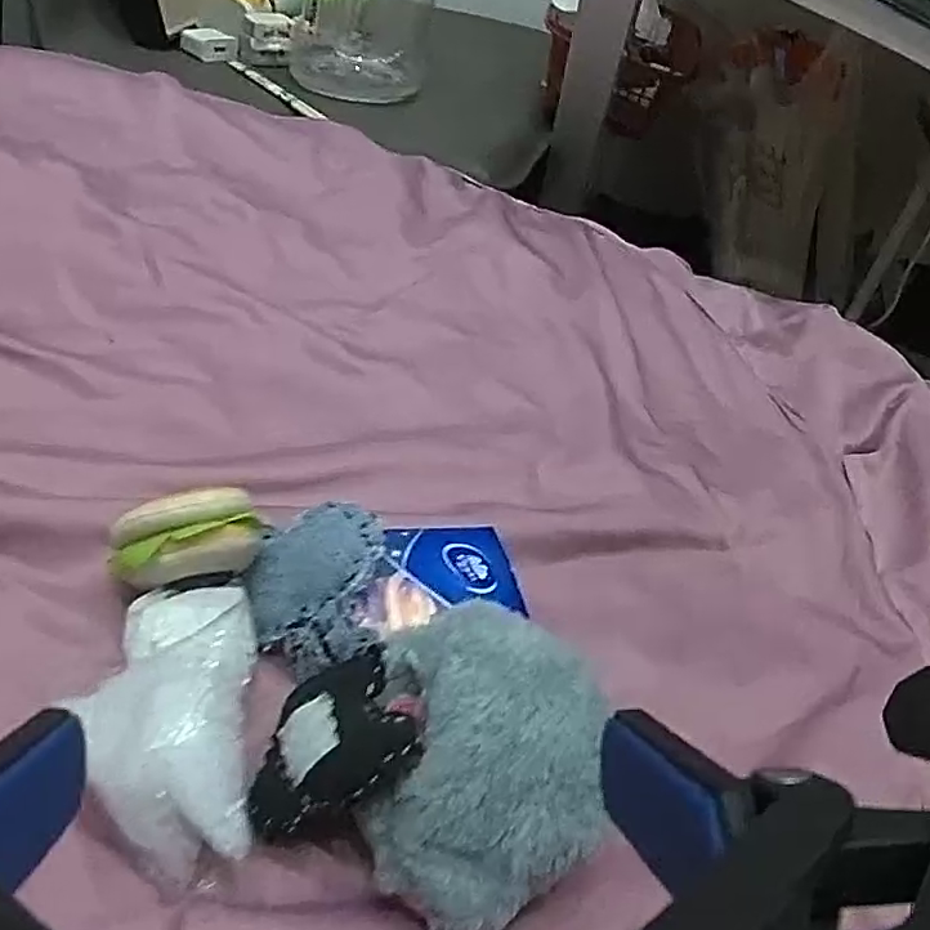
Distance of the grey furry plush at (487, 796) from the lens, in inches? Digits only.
9.8
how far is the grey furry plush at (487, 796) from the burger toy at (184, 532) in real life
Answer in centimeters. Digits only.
12.6
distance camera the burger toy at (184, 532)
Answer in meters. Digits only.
0.304
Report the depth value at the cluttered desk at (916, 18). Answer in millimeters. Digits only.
441
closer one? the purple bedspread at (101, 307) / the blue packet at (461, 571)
blue packet
